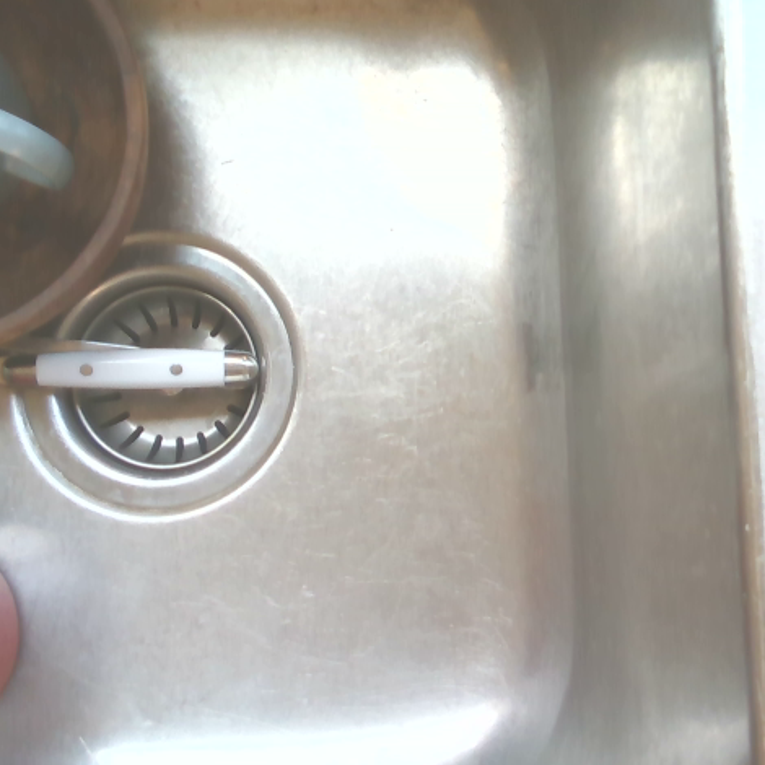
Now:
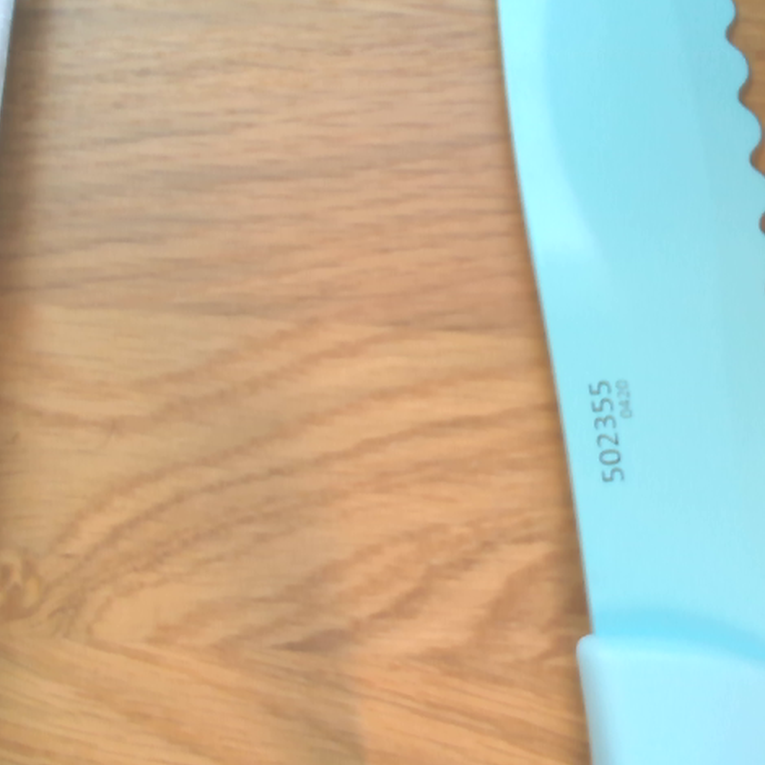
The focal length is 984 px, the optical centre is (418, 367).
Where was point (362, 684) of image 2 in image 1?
out of view
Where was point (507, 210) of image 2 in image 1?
out of view
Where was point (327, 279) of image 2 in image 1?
out of view
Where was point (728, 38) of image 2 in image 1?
out of view
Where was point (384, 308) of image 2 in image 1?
out of view
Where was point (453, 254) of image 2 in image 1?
out of view
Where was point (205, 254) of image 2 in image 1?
out of view
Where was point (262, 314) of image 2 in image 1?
out of view
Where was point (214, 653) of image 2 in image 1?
out of view
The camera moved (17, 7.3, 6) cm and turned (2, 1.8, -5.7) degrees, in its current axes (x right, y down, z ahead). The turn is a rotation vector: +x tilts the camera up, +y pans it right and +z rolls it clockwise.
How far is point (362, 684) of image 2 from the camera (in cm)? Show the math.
In image 1: out of view, so can't triangulate
Depth ≈ 14.1 cm
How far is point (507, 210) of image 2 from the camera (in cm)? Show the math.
In image 1: out of view, so can't triangulate
Depth ≈ 14.8 cm
